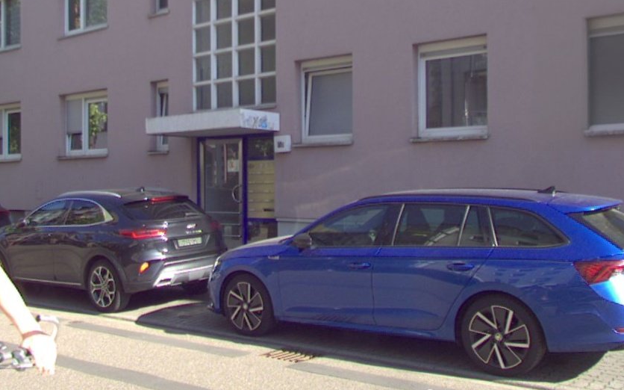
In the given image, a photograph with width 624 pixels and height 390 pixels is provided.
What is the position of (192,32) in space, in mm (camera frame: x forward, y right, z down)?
(14325, -2334, -3080)

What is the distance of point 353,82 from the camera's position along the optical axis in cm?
1212

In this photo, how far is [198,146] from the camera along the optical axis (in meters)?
14.4

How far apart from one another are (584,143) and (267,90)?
222 inches

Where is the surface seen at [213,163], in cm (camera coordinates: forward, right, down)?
(1490, -202, -62)

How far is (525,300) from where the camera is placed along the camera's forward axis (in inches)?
241

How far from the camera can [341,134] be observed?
1254 cm

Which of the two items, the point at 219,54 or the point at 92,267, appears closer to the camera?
the point at 92,267

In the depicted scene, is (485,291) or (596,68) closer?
(485,291)

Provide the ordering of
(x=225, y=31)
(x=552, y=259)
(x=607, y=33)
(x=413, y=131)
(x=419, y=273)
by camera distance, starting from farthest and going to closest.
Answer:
(x=225, y=31), (x=413, y=131), (x=607, y=33), (x=419, y=273), (x=552, y=259)

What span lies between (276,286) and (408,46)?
544 cm

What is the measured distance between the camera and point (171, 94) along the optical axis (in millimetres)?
14509

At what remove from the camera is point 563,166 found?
10284 millimetres

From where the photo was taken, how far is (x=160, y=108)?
15.2 meters

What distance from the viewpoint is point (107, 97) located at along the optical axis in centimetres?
1582

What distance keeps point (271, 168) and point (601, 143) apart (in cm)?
560

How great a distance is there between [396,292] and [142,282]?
3.43 metres

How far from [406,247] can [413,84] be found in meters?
5.30

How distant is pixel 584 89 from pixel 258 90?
5.56 m

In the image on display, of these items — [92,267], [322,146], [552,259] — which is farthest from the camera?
[322,146]

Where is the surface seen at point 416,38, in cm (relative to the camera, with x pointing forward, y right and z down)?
(1147, 155, -230)

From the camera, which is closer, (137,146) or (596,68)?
(596,68)

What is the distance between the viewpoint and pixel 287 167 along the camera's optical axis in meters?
12.9
